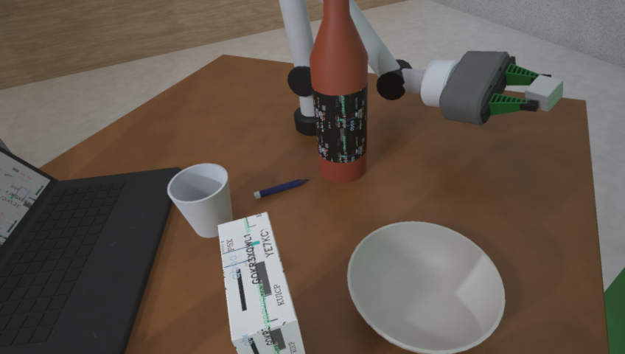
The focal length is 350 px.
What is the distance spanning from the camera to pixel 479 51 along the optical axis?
1.755 ft

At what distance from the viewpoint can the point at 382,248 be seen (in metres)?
0.42

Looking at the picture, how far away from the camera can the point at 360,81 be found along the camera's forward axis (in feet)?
1.48

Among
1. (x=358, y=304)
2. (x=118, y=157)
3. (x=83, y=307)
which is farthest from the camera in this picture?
(x=118, y=157)

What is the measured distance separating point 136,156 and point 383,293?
1.675 ft

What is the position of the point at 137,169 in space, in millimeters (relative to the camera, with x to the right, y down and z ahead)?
(-309, -12, 625)

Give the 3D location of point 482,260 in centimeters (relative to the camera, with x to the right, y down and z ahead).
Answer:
(18.0, 8.9, 37.6)

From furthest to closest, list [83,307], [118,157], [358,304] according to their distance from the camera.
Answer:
[118,157] > [83,307] > [358,304]

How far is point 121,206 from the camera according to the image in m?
0.54

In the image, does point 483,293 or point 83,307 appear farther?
point 83,307

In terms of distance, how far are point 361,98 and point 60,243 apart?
1.500 ft

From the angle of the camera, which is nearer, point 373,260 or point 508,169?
point 373,260

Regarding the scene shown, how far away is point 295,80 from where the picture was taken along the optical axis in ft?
1.96

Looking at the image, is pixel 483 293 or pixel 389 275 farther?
pixel 389 275

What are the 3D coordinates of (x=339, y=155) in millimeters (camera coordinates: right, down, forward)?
(39, -32, 516)

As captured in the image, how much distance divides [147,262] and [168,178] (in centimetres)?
16.7

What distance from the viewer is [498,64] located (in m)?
0.51

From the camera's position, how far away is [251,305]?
0.731 feet

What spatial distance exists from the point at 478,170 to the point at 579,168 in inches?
5.67

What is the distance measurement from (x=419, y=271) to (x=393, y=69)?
0.35 metres

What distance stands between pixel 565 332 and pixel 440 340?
0.417 feet

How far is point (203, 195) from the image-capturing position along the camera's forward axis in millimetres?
510

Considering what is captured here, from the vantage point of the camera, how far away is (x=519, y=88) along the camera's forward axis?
2330 mm
